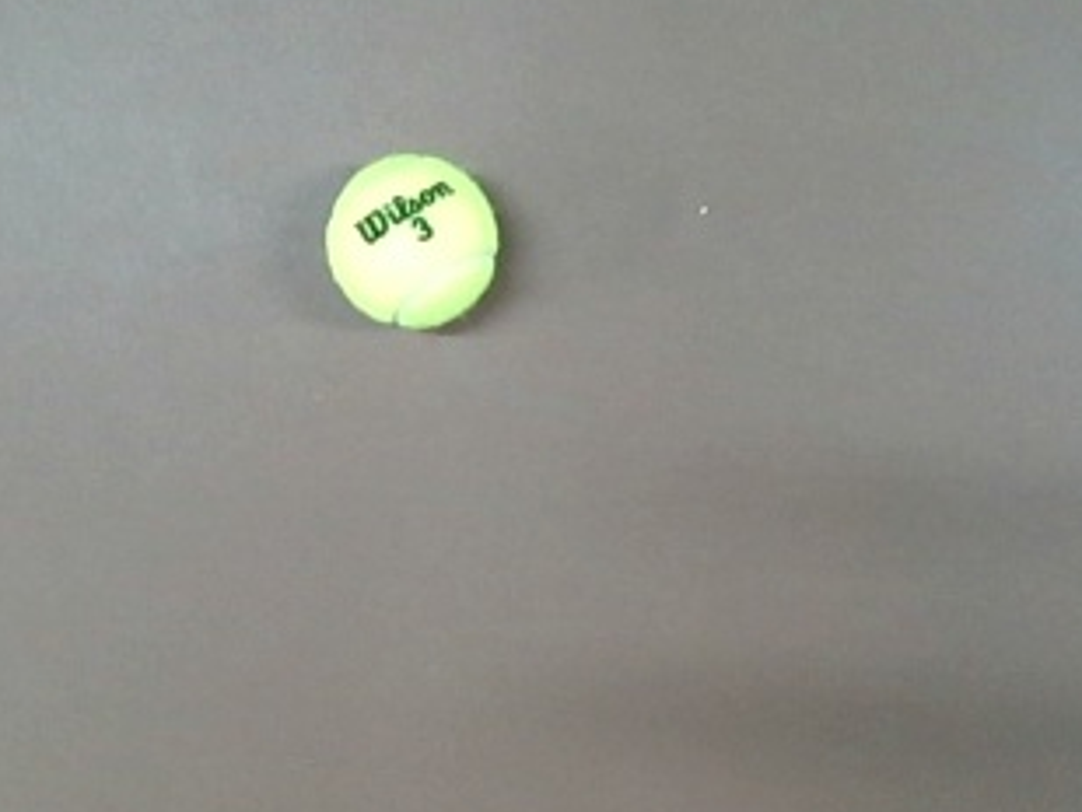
> How wide must the gripper open to fit around the ball at pixel [407, 225] (centimetres)?
6.8
> depth from camera for the ball at pixel [407, 225]
(in centimetres)
52.2
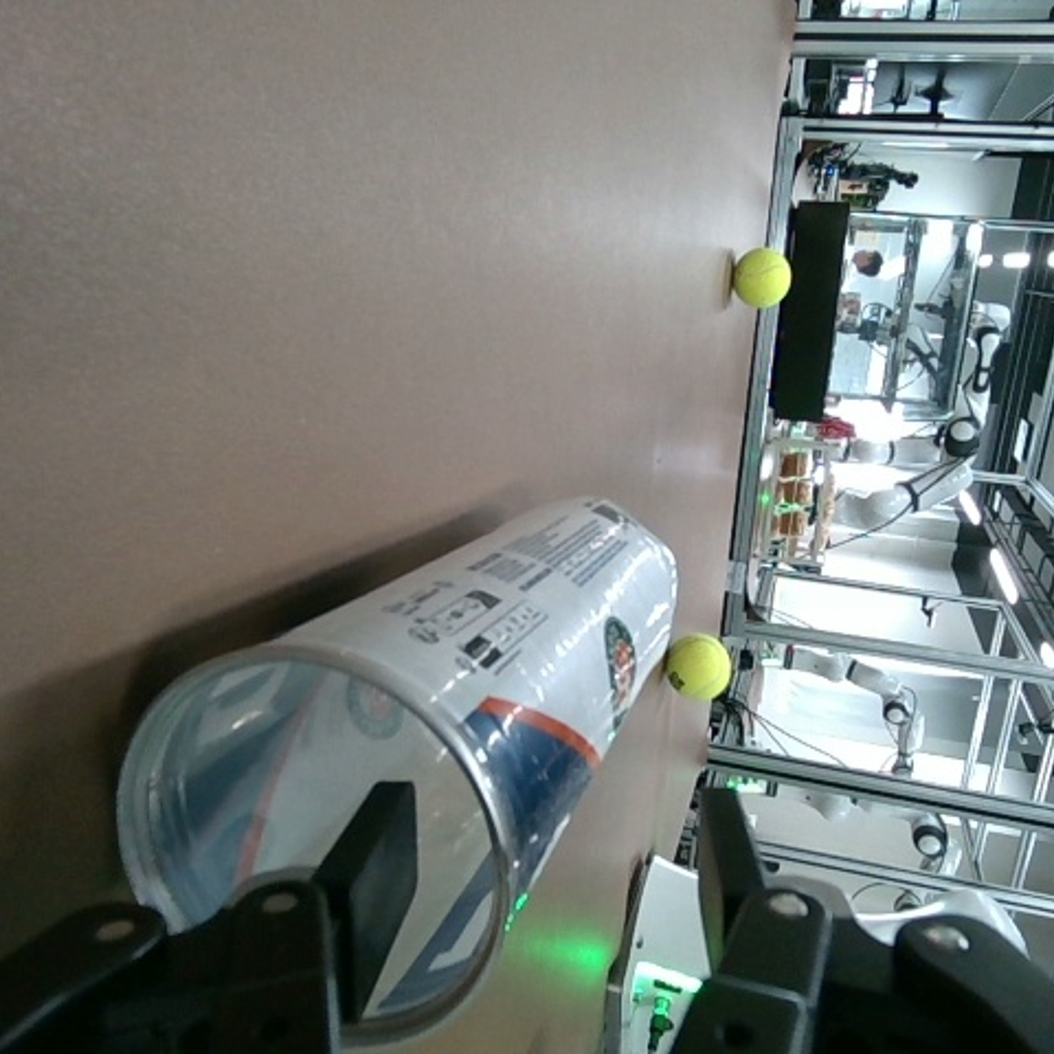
> depth from camera for the ball at pixel [763, 275]
(in centimetres)
95.5
